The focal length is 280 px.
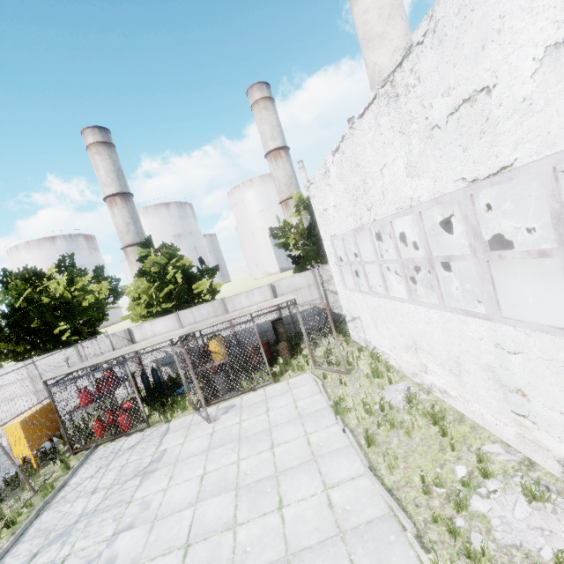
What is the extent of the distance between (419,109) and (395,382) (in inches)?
300

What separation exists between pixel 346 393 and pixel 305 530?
4.41 m

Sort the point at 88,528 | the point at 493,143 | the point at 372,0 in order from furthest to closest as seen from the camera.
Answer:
1. the point at 372,0
2. the point at 88,528
3. the point at 493,143

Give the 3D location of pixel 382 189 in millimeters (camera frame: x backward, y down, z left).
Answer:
(-7332, -2417, -2623)

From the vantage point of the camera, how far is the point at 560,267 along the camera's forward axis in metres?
8.60

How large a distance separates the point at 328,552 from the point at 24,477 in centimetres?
1035

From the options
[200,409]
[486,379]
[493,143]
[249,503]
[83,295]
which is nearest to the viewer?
[493,143]

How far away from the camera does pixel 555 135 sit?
336 centimetres

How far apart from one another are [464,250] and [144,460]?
16.9 m

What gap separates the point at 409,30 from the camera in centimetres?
1486

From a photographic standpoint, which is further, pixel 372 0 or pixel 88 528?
pixel 372 0

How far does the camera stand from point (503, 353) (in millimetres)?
5148

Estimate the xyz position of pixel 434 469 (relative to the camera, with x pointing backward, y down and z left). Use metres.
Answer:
(-5.70, 3.78, -3.09)

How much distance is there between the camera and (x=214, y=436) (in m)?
9.36

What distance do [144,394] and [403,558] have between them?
1480 centimetres

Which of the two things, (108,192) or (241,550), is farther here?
(108,192)

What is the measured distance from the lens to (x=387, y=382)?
9.38m

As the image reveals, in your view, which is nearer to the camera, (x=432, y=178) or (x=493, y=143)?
(x=493, y=143)

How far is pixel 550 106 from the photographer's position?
131 inches

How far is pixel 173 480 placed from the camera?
7.81 meters

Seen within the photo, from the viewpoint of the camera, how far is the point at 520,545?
406 cm

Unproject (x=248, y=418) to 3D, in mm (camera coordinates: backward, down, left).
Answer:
(-9867, 4764, 1187)

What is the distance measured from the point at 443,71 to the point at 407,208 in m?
2.65
